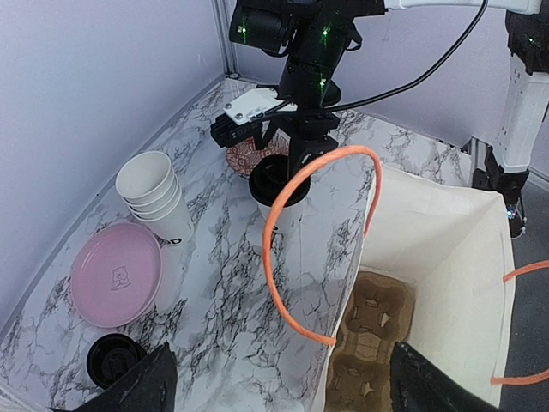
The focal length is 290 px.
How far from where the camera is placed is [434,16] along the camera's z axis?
1.471ft

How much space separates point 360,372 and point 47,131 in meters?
0.68

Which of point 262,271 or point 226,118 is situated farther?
point 262,271

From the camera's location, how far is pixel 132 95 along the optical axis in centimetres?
56.9

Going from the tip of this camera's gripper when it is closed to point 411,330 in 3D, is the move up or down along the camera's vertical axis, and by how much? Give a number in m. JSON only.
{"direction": "down", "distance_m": 0.104}

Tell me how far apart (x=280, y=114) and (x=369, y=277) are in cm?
25.5

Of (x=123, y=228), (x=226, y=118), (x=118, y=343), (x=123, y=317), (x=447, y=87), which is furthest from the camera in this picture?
(x=447, y=87)

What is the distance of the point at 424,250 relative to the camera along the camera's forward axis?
28.6cm

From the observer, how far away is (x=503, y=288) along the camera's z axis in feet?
0.54

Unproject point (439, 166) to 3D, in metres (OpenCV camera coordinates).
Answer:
(0.345, -0.097, 0.556)

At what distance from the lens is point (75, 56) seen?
400 millimetres

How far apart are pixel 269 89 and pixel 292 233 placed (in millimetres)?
248

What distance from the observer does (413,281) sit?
1.187ft

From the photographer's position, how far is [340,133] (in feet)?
2.04

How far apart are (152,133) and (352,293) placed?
23.46 inches

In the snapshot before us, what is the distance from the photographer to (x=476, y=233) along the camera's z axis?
218 mm

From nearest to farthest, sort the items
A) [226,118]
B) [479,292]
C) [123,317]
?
[479,292]
[226,118]
[123,317]

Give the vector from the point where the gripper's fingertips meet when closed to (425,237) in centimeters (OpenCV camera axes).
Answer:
(14.5, -2.8, 17.3)

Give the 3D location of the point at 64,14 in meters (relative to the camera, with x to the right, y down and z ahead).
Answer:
(-0.388, -0.356, 0.336)

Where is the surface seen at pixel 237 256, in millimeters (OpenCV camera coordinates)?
(-71, 74, 475)

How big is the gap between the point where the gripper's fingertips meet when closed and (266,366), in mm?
331

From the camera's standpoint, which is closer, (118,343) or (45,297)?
(118,343)

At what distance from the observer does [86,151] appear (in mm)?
518

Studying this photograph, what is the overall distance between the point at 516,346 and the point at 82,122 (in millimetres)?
924

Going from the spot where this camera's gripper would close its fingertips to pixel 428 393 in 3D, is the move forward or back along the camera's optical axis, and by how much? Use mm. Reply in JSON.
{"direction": "back", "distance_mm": 31}

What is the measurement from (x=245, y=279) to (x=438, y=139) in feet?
1.90
